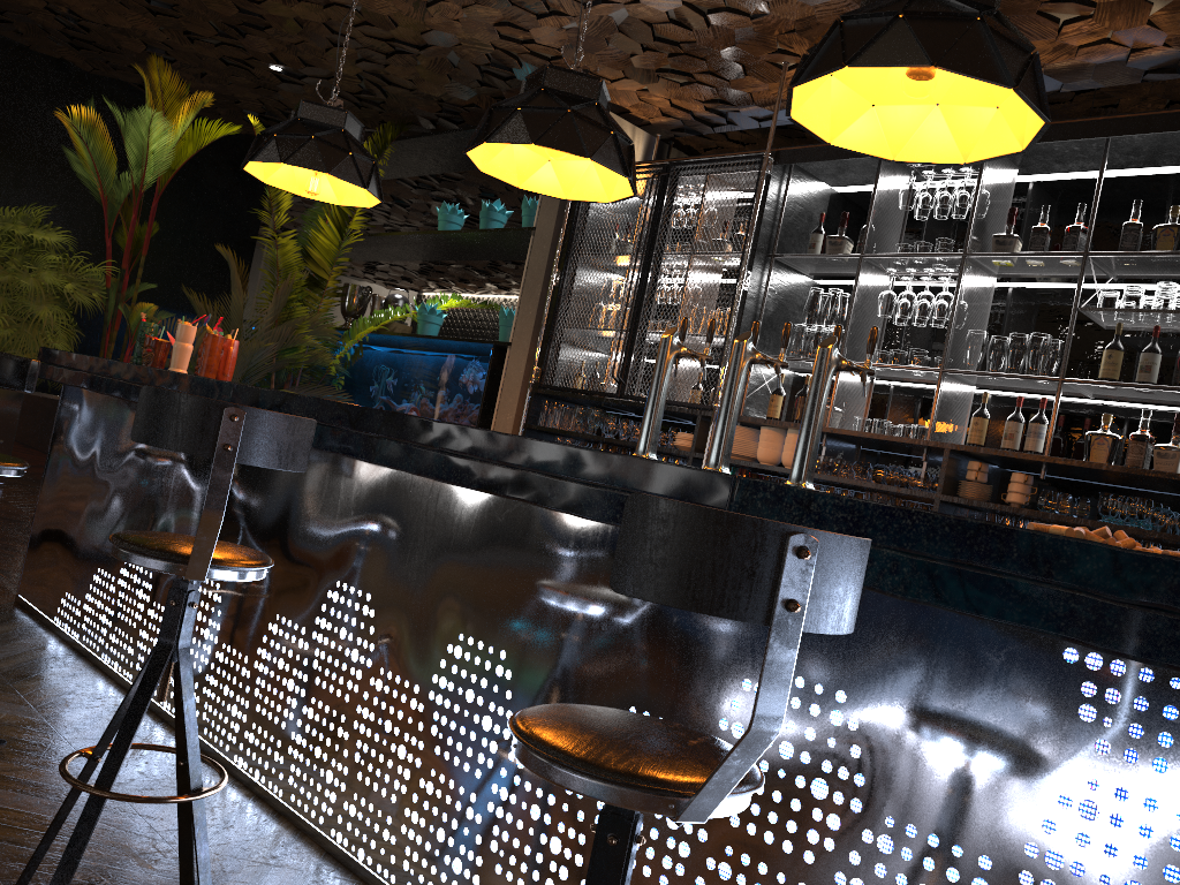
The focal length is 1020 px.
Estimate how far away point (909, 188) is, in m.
5.229
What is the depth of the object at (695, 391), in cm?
617.3
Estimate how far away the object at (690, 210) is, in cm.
652.8
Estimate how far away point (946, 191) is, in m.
5.266
